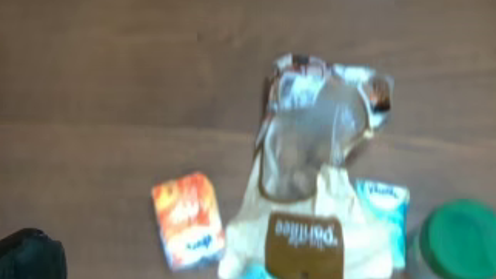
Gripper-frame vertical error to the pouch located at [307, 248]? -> down 24.0cm
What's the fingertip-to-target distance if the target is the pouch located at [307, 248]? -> 34.5cm
